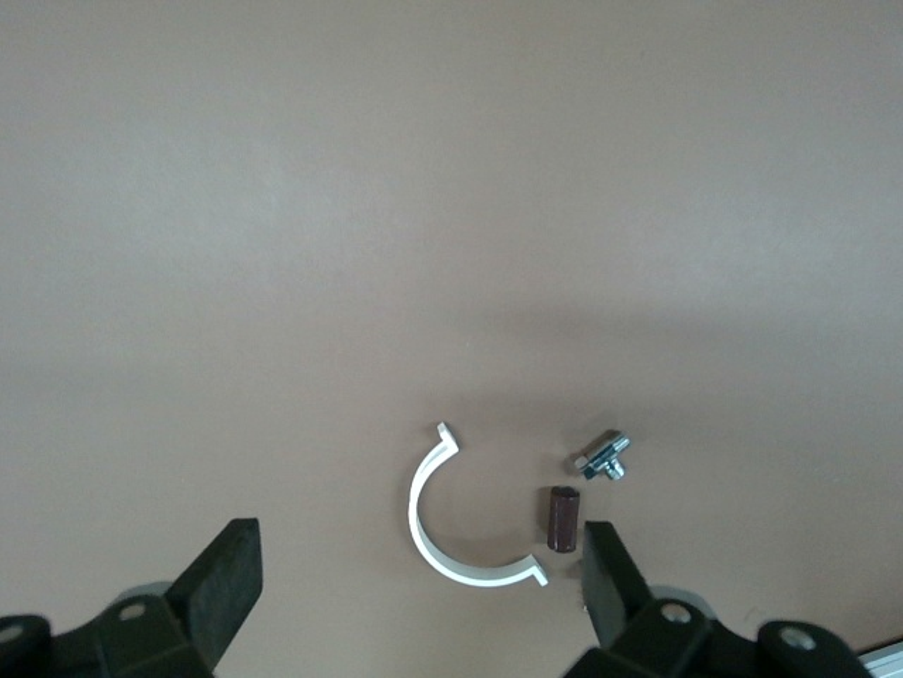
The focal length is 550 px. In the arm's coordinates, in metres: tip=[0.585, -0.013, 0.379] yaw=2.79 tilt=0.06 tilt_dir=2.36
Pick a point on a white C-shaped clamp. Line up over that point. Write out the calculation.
White C-shaped clamp: at (452, 569)
Going straight down, the gripper lands at: (426, 365)
Gap right in the picture ≈ 0.020 m
Gap up in the picture ≈ -0.214 m
Picture right, in the arm's axes = (cos(yaw), sin(yaw)) = (cos(2.79), sin(2.79)) = (-0.939, 0.344)
Picture up, in the arm's axes = (-sin(yaw), cos(yaw)) = (-0.344, -0.939)
Move = gap right × picture right + gap up × picture up = 0.020 × (-0.939, 0.344) + (-0.214) × (-0.344, -0.939) = (0.055, 0.208) m
New position = tip + move = (0.585, -0.013) + (0.055, 0.208) = (0.640, 0.195) m
Distance to move = √(0.055² + 0.208²) = 0.215 m
Lined up already (within 0.02 m)? 0.215 ≥ 0.02, so no
